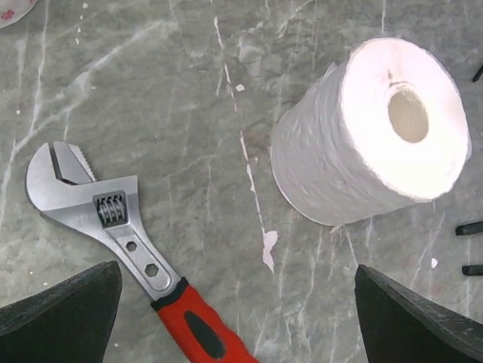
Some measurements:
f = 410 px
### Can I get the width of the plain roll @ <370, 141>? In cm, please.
10 centimetres

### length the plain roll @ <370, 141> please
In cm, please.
14 centimetres

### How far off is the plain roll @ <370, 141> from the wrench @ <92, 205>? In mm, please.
180 millimetres

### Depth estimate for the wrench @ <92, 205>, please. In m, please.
0.26 metres

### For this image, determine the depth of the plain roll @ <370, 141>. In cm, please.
25 centimetres

